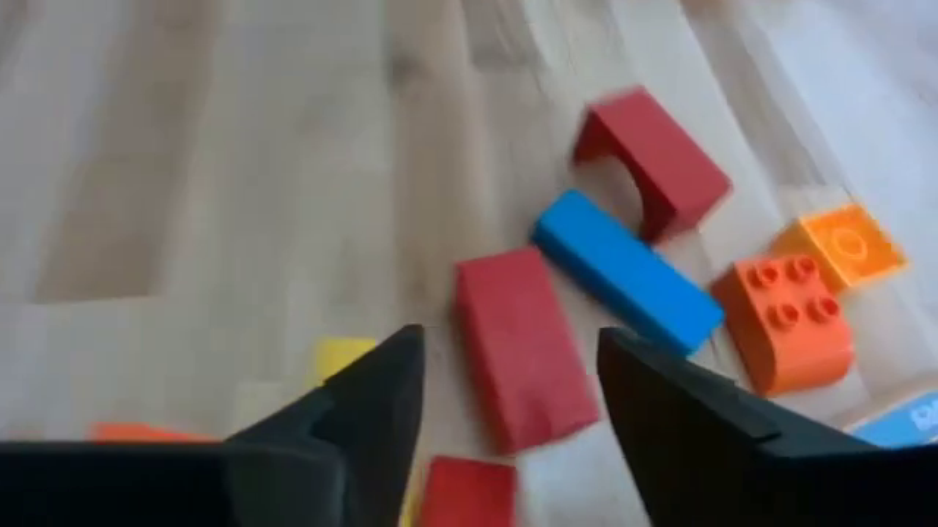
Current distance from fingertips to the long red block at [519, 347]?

roughly 3.7 centimeters

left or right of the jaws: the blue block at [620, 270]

right

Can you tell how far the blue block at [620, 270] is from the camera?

roughly 17.7 centimeters

